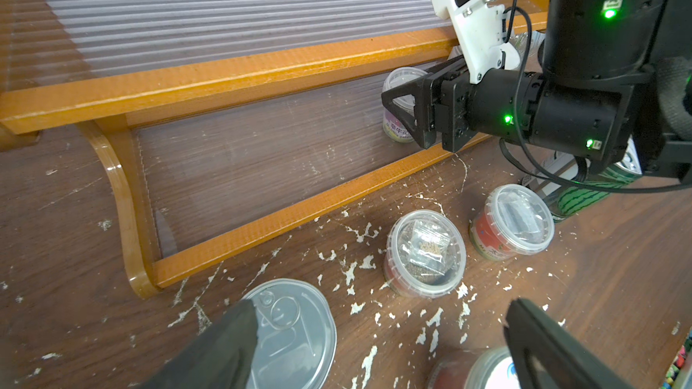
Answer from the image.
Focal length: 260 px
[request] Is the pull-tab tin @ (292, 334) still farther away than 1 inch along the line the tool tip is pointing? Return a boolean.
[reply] True
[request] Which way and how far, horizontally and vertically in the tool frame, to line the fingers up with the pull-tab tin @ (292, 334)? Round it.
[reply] It's 2 inches left and 4 inches down in the gripper's frame.
